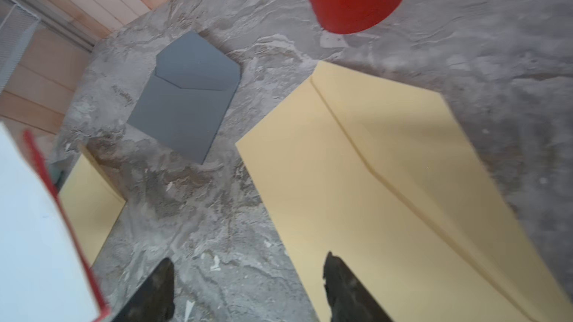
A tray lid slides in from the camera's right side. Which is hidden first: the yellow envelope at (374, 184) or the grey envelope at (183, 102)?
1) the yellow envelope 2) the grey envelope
1)
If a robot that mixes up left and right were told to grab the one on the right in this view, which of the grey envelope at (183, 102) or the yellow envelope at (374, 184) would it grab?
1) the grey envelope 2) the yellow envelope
1)
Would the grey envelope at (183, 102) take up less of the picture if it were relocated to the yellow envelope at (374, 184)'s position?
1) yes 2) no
2)
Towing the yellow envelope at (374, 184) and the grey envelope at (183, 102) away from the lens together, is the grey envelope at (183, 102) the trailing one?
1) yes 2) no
2)
